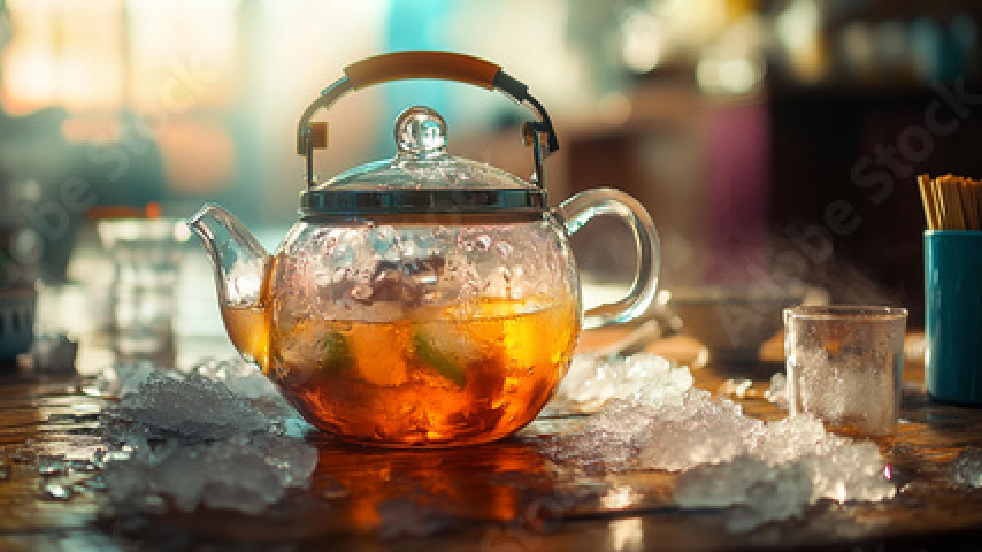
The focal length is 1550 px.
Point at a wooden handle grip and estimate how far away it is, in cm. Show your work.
Position in the image: (422, 67)
Endpoints: (343, 70), (500, 67)
Size in pixels = √((500 - 343)² + (70 - 67)²) = 157 px
Actual size ≈ 6.9 cm
Distance = focal length · actual size / size in pixels = 1550 · 6.9 / 157 = 68.1 cm
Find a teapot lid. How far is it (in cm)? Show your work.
Position in the image: (424, 180)
Endpoints: (304, 192), (541, 187)
Size in pixels = √((541 - 304)² + (192 - 187)²) = 237 px
Actual size ≈ 10.0 cm
Distance = focal length · actual size / size in pixels = 1550 · 10.0 / 237 = 65.4 cm
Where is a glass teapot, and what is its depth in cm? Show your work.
Position in the image: (419, 277)
Endpoints: (226, 327), (649, 221)
Size in pixels = √((649 - 226)² + (327 - 221)²) = 436 px
Actual size ≈ 18.1 cm
Distance = focal length · actual size / size in pixels = 1550 · 18.1 / 436 = 64.3 cm
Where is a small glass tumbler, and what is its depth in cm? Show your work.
Position in the image: (143, 284)
Endpoints: (143, 219), (143, 355)
Size in pixels = 355 - 219 = 136 px
Actual size ≈ 9.6 cm
Distance = focal length · actual size / size in pixels = 1550 · 9.6 / 136 = 109.4 cm
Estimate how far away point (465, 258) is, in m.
0.641
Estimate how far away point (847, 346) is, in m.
0.672
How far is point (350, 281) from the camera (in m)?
0.641
